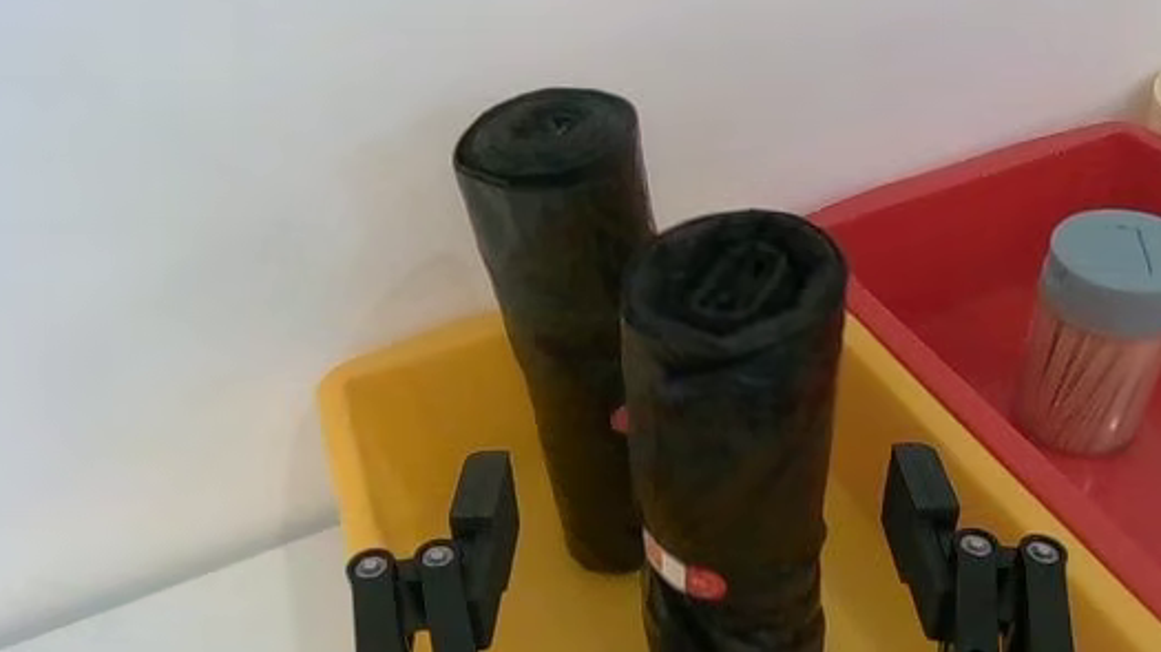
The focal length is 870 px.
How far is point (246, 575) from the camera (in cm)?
33.4
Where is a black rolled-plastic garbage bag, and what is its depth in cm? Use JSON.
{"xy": [549, 166], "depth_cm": 21.2}
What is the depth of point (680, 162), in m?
0.332
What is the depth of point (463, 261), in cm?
31.7
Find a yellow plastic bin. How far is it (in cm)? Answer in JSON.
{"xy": [405, 409], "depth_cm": 32.5}
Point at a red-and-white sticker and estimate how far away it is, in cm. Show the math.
Position in the image: (706, 586)
Endpoints: (645, 551), (721, 596)
Apparent size = sqrt((721 - 645)^2 + (596 - 551)^2) = 88 px
Physical size ≈ 2.2 cm
Depth = focal length * physical size / apparent size = 870 * 2.2 / 88 = 21.8 cm
